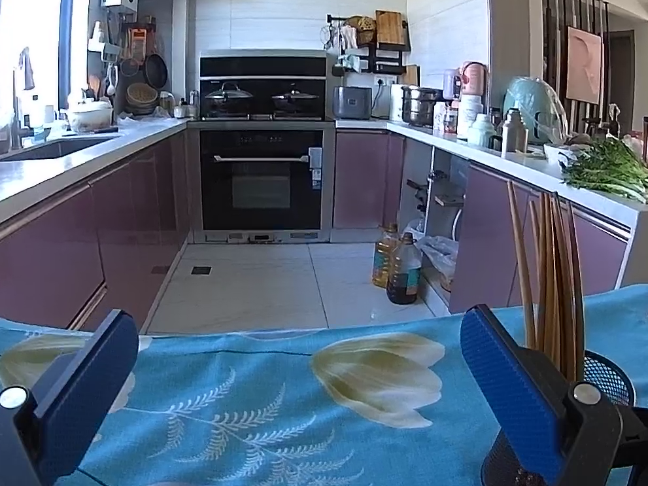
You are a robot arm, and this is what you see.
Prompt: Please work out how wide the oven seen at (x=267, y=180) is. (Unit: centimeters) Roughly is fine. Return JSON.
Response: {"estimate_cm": 87}

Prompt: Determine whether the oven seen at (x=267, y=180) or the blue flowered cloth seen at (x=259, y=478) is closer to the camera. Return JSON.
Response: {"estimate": "blue flowered cloth"}

